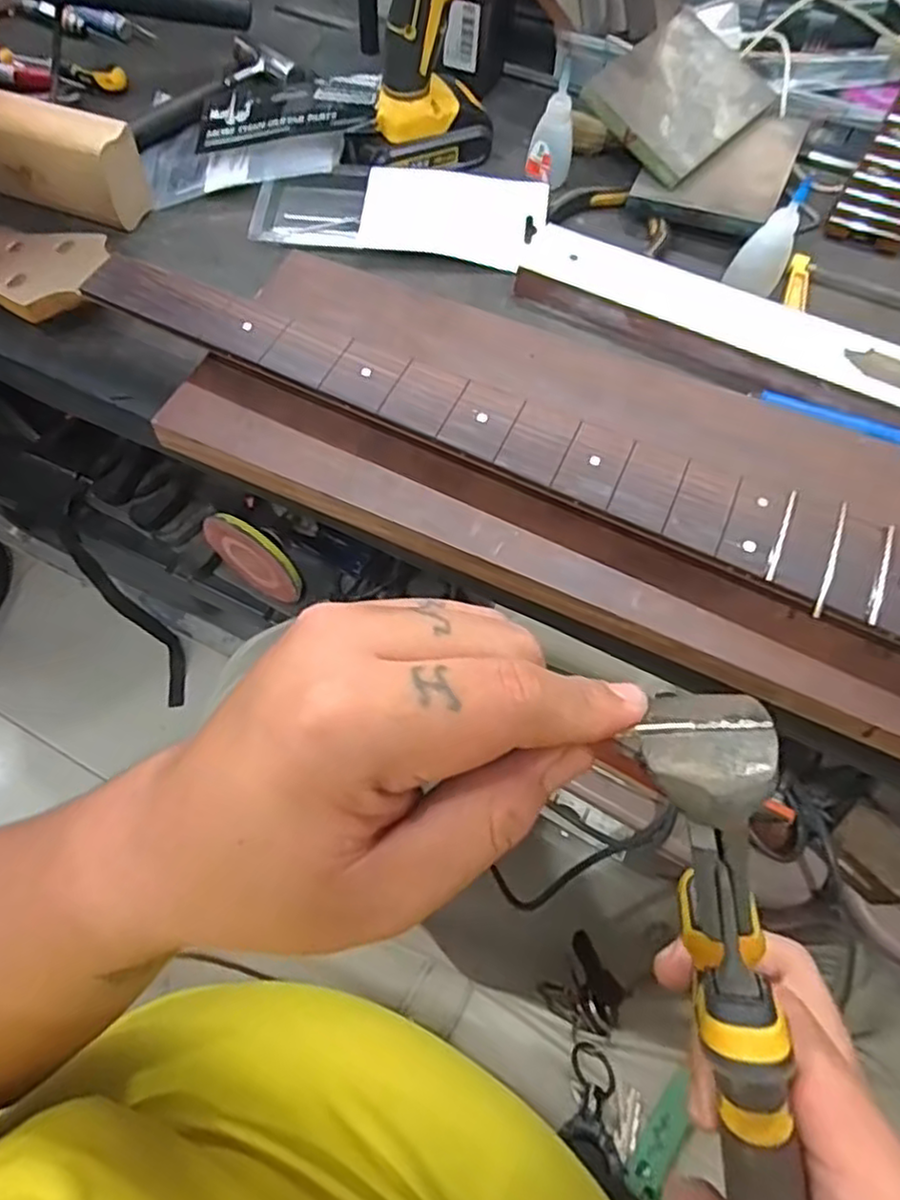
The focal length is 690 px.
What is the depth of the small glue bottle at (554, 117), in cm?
51.8
